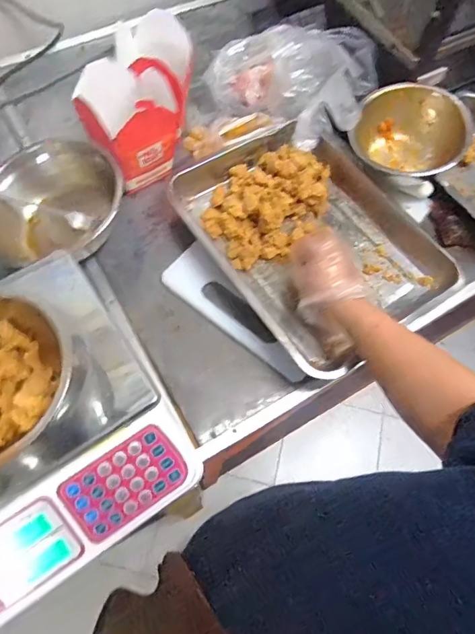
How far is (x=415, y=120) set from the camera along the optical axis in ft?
2.247

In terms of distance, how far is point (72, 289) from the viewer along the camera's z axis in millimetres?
515

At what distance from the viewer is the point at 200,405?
0.564m

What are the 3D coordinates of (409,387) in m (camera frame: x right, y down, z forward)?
(0.172, 0.070, 0.432)

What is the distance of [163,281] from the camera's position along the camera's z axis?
0.626 meters

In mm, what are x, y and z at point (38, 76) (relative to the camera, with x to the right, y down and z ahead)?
(-367, -443, 797)

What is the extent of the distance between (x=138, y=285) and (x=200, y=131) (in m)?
0.306

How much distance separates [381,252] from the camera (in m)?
0.653

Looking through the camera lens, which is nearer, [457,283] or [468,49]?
[457,283]

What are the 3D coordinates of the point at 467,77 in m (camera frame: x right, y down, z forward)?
(0.461, -0.480, 0.868)

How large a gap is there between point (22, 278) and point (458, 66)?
913 mm

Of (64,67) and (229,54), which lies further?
(64,67)

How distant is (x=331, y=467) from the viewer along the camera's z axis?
131.4cm

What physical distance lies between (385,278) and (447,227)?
15.1cm

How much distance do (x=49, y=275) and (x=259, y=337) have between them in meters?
0.278

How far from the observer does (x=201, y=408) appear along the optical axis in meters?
0.562

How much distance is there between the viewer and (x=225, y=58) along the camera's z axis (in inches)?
28.26

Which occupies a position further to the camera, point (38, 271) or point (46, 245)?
point (46, 245)

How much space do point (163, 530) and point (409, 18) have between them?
124.6 centimetres

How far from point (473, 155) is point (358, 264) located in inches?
13.80

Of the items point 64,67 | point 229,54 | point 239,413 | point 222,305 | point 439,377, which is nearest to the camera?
point 439,377

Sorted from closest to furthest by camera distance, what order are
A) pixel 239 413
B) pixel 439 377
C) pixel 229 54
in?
pixel 439 377 → pixel 239 413 → pixel 229 54

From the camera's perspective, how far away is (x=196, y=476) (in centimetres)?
49.5
